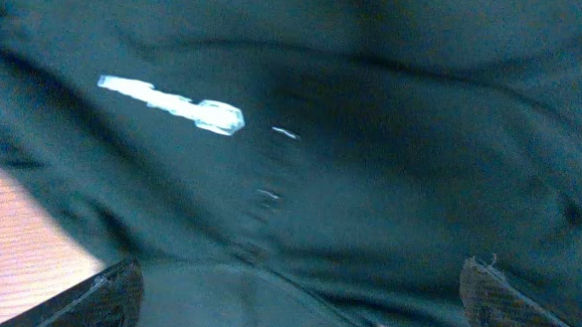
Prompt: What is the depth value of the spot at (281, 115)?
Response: 238 mm.

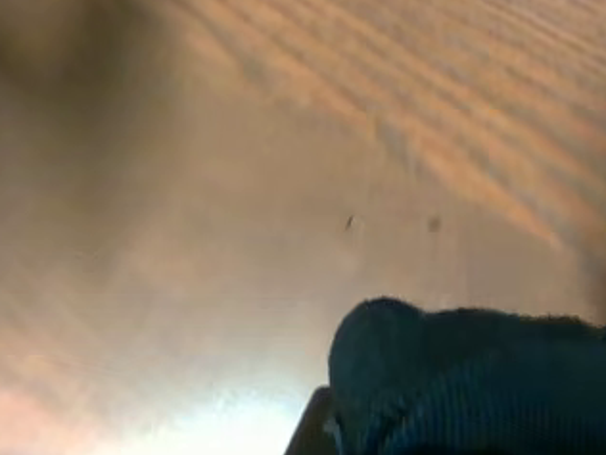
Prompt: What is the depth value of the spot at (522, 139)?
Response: 270 mm.

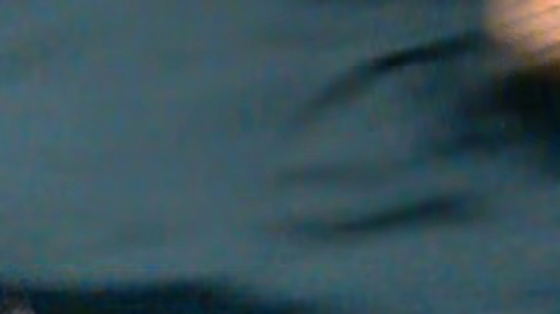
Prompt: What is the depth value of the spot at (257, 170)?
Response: 219 mm.

